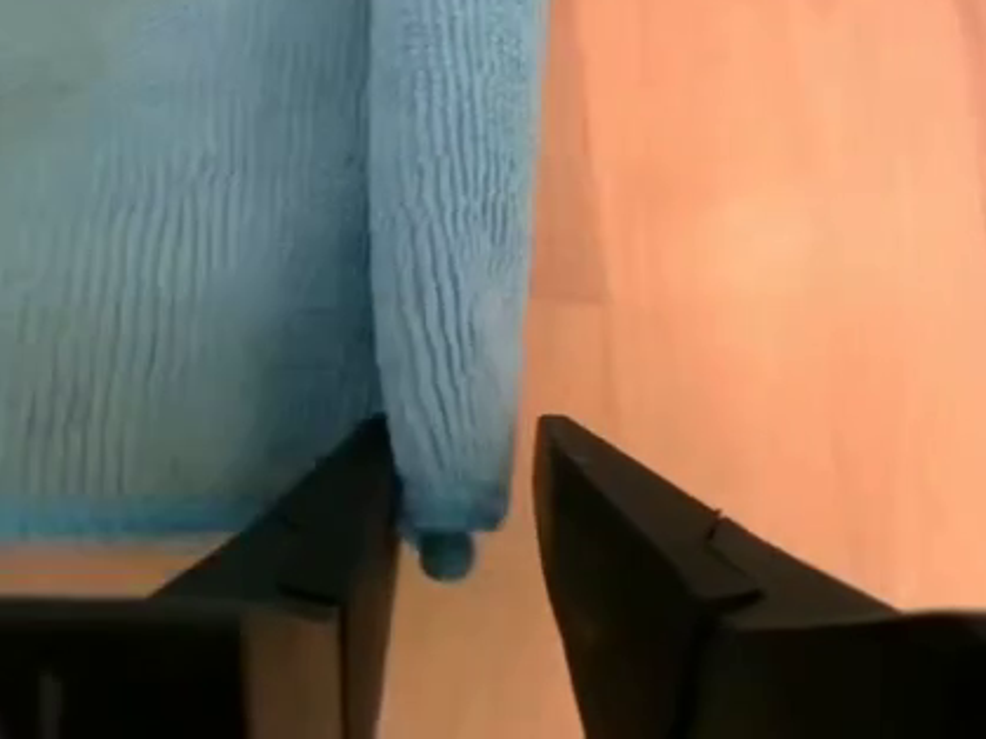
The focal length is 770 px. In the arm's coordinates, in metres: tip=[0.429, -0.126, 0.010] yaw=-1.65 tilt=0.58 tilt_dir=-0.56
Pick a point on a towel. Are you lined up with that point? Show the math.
Towel: pixel (85, 142)
Going straight down, the gripper lands at: (467, 454)
Gap right in the image ≈ -0.054 m
Gap up in the image ≈ 0.043 m
Image right, in the arm's axes = (cos(yaw), sin(yaw)) = (cos(-1.65), sin(-1.65)) = (-0.079, -0.997)
Image up, in the arm's axes = (-sin(yaw), cos(yaw)) = (0.997, -0.079)
Move = gap right × image right + gap up × image up = -0.054 × (-0.079, -0.997) + 0.043 × (0.997, -0.079) = (0.047, 0.050) m
Target = tip + move = (0.429, -0.126) + (0.047, 0.050) = (0.476, -0.076) m
Distance to move = √(0.047² + 0.050²) = 0.069 m
Lined up (within 0.02 m)? 0.069 ≥ 0.02, so no
